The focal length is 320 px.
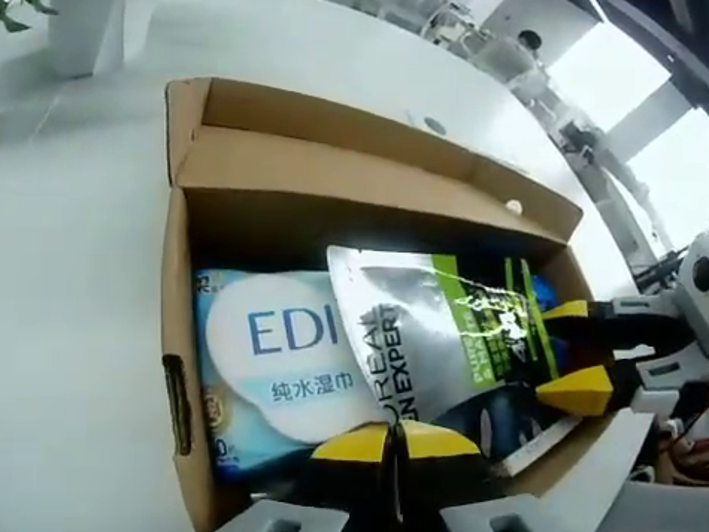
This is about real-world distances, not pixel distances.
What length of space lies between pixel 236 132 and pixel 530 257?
26.0cm

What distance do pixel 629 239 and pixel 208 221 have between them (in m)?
2.678

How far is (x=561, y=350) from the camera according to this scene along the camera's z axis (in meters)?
0.194

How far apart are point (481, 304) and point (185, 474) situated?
16.3cm

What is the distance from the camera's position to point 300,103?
0.239m

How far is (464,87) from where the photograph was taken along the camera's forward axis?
2.157 ft

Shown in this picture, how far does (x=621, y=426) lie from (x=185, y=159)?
0.586 metres

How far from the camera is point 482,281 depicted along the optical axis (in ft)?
0.590

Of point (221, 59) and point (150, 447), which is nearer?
point (150, 447)

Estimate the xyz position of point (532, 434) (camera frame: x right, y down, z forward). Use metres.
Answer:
(0.101, 0.096, 0.143)

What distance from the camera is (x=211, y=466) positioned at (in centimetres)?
9.2

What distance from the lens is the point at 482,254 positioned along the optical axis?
0.208 m

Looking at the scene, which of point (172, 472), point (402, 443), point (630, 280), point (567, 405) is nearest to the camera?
point (402, 443)

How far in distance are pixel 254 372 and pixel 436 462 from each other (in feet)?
0.240

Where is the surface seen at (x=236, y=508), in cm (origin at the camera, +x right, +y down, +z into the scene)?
(-5.4, 10.2, 9.9)

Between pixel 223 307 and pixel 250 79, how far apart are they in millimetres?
299

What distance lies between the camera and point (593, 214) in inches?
27.21

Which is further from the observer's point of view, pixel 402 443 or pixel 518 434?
pixel 518 434

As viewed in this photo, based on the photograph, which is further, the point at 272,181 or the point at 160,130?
the point at 160,130

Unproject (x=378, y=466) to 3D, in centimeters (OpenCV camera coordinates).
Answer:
(0.5, 5.4, 7.3)

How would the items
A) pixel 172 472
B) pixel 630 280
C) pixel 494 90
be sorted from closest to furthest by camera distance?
pixel 172 472 → pixel 630 280 → pixel 494 90

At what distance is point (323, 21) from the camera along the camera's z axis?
0.512 meters

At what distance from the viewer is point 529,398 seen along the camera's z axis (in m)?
0.151
